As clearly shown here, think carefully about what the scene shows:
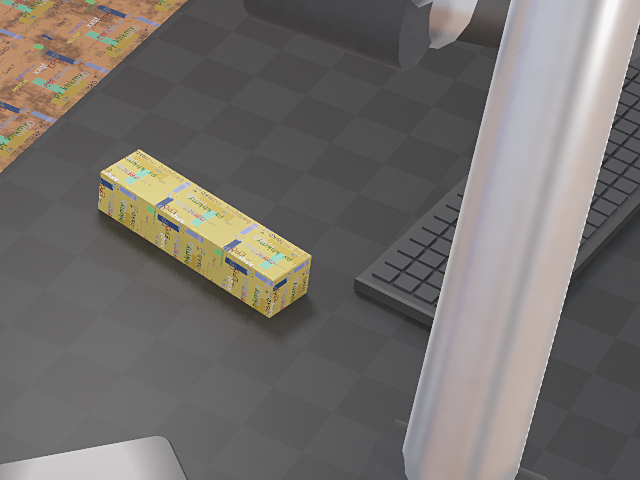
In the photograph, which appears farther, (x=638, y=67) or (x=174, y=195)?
(x=638, y=67)

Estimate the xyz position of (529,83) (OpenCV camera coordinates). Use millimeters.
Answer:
(114, -85, 1285)

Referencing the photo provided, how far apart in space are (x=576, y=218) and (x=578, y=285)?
55.0 cm

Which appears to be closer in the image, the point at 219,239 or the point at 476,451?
the point at 476,451

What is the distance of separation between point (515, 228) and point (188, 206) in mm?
557

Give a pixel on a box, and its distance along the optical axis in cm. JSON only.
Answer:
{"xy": [204, 233], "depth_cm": 181.3}

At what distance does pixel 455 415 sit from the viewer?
4.552 feet

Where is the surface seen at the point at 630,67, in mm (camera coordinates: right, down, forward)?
(276, -153, 2097)

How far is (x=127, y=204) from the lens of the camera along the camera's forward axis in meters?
1.856

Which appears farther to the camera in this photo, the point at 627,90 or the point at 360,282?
the point at 627,90

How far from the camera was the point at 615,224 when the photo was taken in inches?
75.61

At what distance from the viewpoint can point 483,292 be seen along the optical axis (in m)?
1.347

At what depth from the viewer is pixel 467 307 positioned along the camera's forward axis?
1356 mm

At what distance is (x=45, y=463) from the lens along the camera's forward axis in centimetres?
164.3

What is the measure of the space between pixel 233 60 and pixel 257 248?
31.0cm

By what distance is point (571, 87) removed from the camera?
4.196 feet

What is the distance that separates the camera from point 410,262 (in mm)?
1849

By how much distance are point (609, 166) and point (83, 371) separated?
0.507 meters
